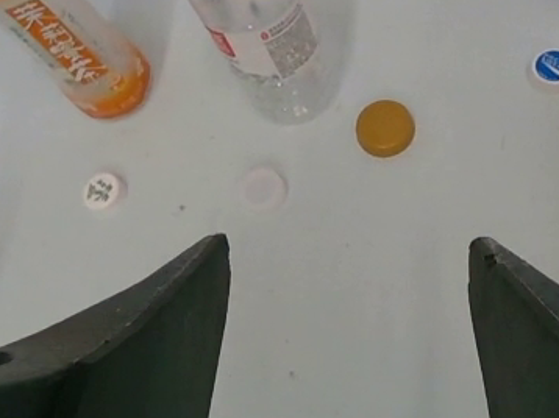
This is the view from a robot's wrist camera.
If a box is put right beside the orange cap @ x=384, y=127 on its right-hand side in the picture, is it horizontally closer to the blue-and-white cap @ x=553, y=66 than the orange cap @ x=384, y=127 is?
Yes.
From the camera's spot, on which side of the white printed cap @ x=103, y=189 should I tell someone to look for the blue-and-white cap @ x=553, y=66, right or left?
Right.
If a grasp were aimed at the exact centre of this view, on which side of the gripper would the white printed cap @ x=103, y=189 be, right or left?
Left.
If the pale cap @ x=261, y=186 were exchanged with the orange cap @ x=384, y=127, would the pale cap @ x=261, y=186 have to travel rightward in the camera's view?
Yes.
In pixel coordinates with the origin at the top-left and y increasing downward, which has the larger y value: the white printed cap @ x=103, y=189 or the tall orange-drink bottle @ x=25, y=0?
The white printed cap.
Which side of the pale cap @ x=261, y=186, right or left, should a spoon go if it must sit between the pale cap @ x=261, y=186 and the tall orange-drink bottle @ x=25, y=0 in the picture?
Left.
